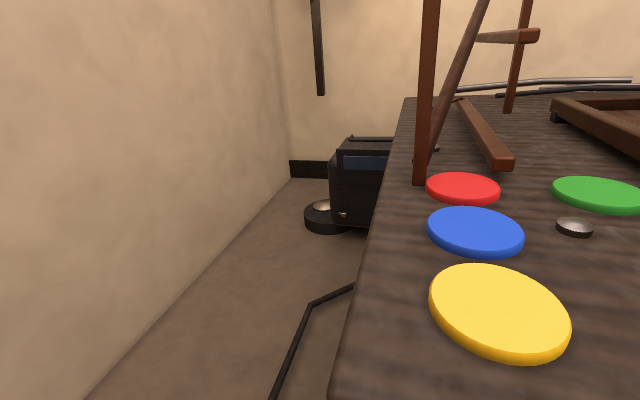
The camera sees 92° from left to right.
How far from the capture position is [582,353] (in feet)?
1.198

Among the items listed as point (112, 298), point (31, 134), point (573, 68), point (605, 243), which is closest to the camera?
point (605, 243)

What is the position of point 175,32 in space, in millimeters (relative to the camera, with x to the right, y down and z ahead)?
(-715, -828, 1534)

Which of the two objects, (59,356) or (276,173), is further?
(276,173)

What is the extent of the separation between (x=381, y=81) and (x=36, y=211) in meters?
2.288

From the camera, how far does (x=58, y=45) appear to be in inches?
40.96

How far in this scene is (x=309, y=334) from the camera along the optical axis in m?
1.387

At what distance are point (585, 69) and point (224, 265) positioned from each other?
8.945ft

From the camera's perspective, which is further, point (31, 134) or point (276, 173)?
point (276, 173)

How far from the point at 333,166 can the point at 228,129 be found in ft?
2.507

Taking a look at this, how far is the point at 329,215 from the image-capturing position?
2.127m

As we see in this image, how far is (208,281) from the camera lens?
5.791ft

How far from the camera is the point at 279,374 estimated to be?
117.8cm

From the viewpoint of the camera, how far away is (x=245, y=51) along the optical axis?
2.163 m

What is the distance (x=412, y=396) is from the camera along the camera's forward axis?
335 mm

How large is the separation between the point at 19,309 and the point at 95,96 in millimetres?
767

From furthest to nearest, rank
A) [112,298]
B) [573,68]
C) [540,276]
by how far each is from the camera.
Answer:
1. [573,68]
2. [112,298]
3. [540,276]

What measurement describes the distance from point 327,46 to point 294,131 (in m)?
0.779

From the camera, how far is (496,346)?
361 millimetres

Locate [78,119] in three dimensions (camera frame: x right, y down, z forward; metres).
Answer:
(-0.869, -0.290, 1.116)

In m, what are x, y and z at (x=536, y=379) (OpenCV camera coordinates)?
(0.239, 0.198, 0.342)

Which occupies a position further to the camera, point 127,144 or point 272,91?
point 272,91

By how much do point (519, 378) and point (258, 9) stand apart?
2.624 metres
